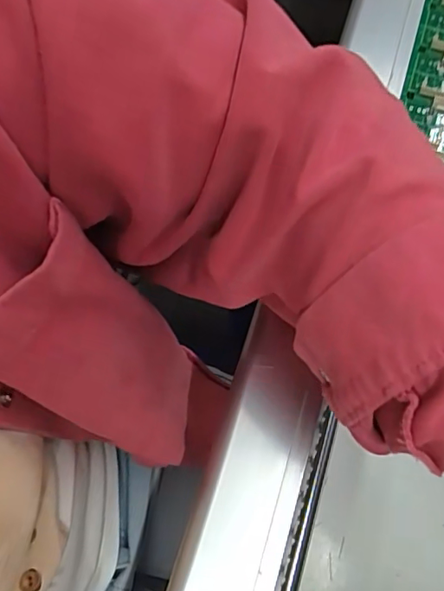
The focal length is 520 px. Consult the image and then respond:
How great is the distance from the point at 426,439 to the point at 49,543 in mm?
217

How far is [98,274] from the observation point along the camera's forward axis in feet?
0.661

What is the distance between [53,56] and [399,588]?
1.158ft

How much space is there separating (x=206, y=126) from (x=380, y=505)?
0.282 m

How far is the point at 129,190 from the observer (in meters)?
0.179

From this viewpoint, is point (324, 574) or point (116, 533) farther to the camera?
point (116, 533)

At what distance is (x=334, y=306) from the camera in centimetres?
18.7

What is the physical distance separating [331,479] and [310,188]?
0.232 metres

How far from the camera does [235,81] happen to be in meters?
0.181

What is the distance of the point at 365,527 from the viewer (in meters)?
0.338

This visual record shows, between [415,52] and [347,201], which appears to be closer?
[347,201]

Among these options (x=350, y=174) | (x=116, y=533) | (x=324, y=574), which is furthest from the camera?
(x=116, y=533)

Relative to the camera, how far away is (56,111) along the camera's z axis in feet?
0.526

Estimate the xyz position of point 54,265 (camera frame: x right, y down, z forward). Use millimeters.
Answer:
(-52, -8, 176)

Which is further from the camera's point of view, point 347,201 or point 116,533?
point 116,533

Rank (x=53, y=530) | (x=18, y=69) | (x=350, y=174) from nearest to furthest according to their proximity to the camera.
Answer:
(x=18, y=69) < (x=350, y=174) < (x=53, y=530)

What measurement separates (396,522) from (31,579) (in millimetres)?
234

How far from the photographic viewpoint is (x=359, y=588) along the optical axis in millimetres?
323

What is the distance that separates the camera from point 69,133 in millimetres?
165

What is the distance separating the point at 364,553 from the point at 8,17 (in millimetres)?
342

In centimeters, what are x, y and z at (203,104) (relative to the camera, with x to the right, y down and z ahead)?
(-0.4, -5.9, 17.9)

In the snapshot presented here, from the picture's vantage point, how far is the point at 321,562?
0.327 metres

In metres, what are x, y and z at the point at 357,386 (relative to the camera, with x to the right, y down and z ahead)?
(0.050, 0.034, 0.184)
